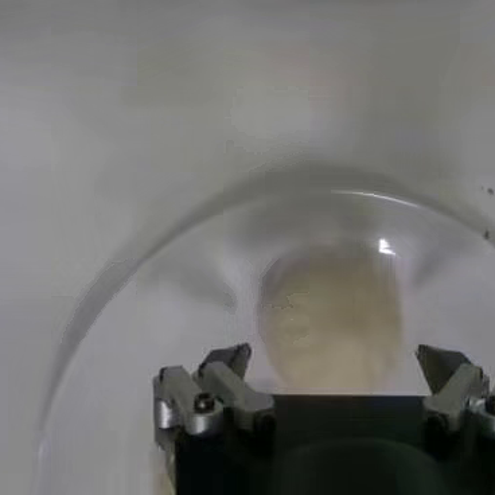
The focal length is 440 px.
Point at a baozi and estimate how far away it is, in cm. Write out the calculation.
Position in the image: (330, 323)
Edge pixels: (260, 328), (399, 312)
Span in pixels = sqrt((399 - 260)**2 + (328 - 312)**2) = 140 px
Actual span ~ 8.7 cm
Depth = focal length * actual span / span in pixels = 440 * 8.7 / 140 = 27.3 cm
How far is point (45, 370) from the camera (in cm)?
24.5
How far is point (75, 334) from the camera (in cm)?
24.9
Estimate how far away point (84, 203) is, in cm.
25.9
